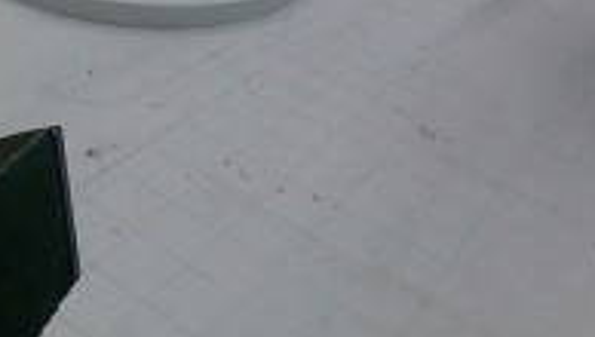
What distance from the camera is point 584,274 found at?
0.249 meters

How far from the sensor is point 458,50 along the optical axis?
0.374 meters

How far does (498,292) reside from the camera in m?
0.236

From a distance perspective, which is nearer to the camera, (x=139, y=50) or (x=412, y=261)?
(x=412, y=261)

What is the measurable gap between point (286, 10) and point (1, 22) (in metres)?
0.150

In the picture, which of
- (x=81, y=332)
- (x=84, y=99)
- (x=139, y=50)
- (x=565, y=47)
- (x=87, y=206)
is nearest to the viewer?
(x=81, y=332)

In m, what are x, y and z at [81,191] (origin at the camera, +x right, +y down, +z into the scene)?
(-0.078, 0.008, 0.247)

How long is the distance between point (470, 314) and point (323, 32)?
0.194m

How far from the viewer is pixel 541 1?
0.449m

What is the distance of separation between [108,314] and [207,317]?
0.029 m

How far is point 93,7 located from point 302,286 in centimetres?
19.5

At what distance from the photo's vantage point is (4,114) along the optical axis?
0.274 metres

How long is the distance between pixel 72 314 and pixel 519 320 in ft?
0.475

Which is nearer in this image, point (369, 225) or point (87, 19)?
point (369, 225)

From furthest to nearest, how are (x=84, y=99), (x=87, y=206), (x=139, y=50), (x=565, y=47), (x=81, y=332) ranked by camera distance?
1. (x=565, y=47)
2. (x=139, y=50)
3. (x=84, y=99)
4. (x=87, y=206)
5. (x=81, y=332)

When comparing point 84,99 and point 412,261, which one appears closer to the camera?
point 412,261

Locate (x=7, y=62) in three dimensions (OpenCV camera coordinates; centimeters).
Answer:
(-13.0, -4.8, 30.2)

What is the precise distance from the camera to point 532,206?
0.275 m

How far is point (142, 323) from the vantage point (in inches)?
8.14

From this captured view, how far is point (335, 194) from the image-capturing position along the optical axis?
10.38 inches

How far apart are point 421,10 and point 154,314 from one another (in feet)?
0.896

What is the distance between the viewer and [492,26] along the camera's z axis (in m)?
0.408

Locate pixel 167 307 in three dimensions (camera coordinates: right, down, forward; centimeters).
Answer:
(-4.0, 4.3, 21.3)
